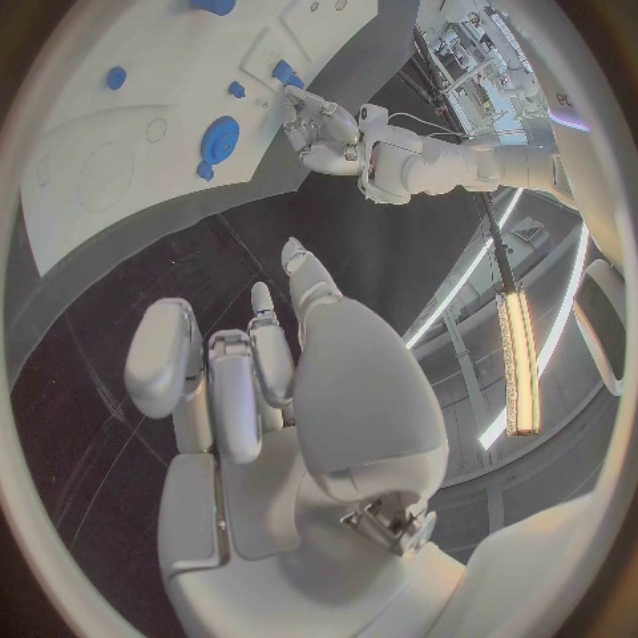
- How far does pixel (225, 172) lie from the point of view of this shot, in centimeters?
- 26.9 centimeters
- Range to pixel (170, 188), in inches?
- 7.1 inches
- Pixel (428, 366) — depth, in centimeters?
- 270.3 centimeters
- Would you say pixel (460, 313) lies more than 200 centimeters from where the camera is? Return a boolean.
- true
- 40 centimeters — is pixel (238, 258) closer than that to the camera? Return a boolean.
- false
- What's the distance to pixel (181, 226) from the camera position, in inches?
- 10.4 inches
